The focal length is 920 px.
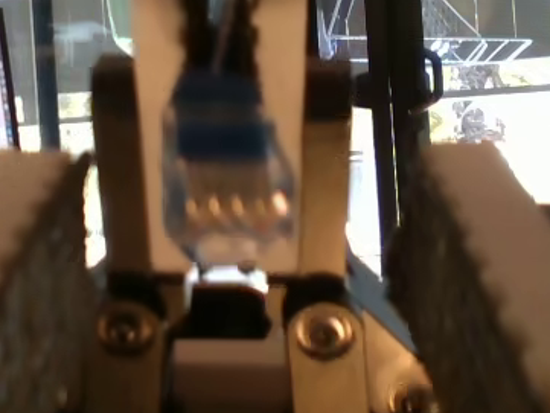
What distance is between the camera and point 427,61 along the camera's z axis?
7.952ft

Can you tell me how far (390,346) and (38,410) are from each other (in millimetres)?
52

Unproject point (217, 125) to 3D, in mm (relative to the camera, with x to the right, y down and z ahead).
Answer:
(-7, -9, 105)

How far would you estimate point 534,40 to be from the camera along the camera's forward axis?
8.729ft

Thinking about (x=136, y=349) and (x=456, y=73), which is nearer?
(x=136, y=349)

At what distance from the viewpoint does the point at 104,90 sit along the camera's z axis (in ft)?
0.377

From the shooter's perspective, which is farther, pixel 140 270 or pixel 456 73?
pixel 456 73

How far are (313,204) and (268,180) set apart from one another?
0.54 inches

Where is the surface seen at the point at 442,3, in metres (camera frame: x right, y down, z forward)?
(0.494, -0.597, 2.728)

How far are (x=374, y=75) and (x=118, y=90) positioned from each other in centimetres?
234.0

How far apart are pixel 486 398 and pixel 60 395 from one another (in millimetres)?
43

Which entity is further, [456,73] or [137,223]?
[456,73]

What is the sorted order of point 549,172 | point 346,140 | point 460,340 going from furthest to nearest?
point 549,172 → point 346,140 → point 460,340

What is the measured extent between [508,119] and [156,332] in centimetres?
263.9

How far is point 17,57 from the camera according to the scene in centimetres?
253.9

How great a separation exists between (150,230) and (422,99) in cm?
234.0

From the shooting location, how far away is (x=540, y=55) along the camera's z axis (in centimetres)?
265.4

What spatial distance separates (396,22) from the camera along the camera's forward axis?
93.92 inches

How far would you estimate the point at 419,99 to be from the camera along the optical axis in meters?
2.410

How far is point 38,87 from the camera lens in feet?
8.667

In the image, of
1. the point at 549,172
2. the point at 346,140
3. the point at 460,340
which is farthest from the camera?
the point at 549,172

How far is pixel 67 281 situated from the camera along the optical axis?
9.6 centimetres

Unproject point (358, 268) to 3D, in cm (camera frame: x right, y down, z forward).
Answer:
(1.3, 0.9, 14.0)
